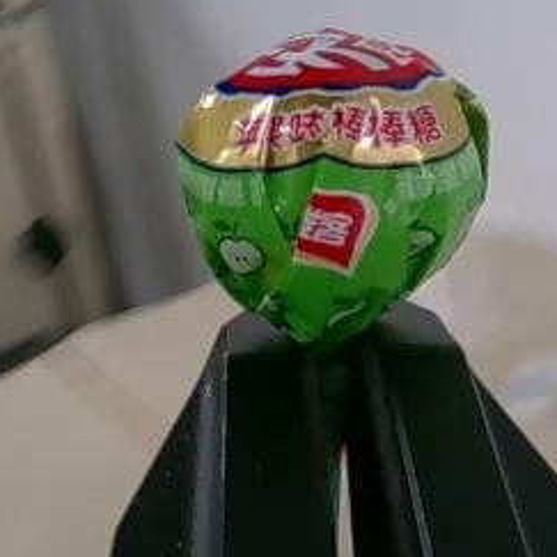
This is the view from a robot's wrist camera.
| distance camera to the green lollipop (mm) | 73 |
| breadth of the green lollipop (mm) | 27 |
